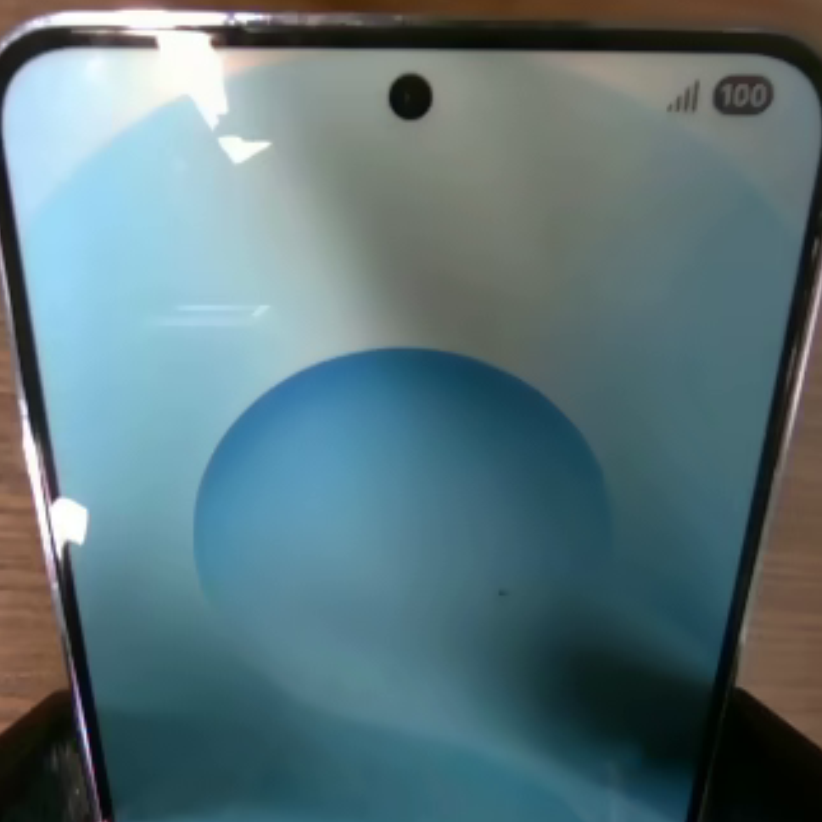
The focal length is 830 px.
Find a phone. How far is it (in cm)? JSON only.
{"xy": [416, 253], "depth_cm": 7.1}
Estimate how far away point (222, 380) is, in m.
0.07
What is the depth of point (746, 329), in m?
0.07
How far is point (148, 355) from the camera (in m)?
0.07
